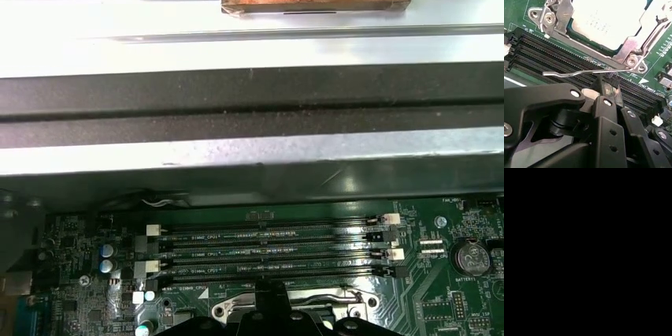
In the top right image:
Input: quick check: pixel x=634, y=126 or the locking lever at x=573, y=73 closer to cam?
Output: pixel x=634, y=126
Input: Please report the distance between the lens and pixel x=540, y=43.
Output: 17.6 cm
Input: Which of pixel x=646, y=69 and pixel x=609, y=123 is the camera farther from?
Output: pixel x=646, y=69
